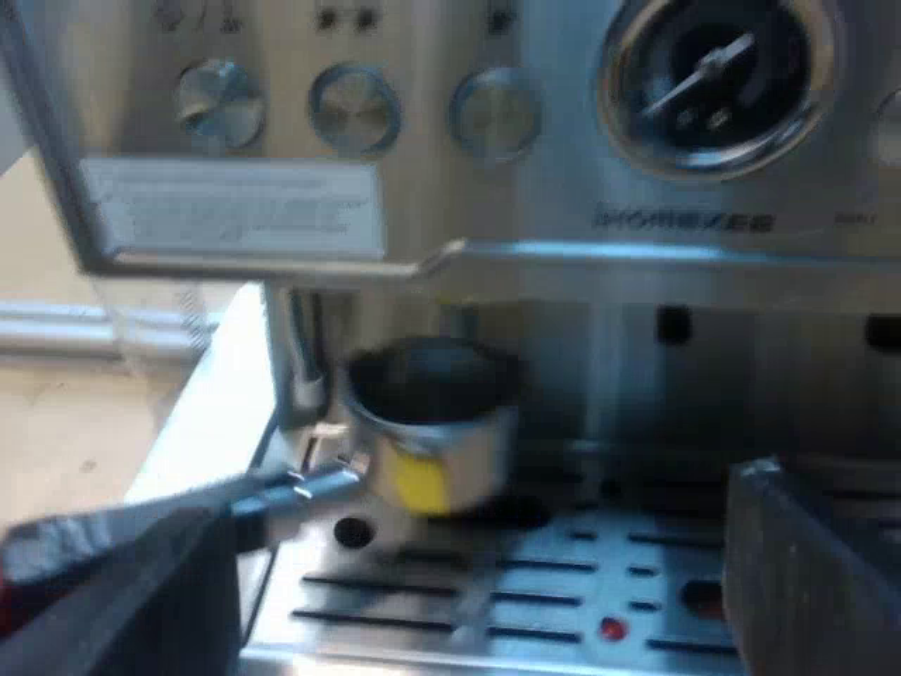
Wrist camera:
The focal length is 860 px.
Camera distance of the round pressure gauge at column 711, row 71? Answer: Somewhere near 17.4 cm.
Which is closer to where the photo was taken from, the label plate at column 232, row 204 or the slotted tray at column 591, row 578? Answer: Closer: the label plate
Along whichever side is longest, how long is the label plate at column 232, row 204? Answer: Around 7.2 cm long.
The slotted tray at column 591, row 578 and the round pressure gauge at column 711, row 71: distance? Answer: roughly 23.2 cm
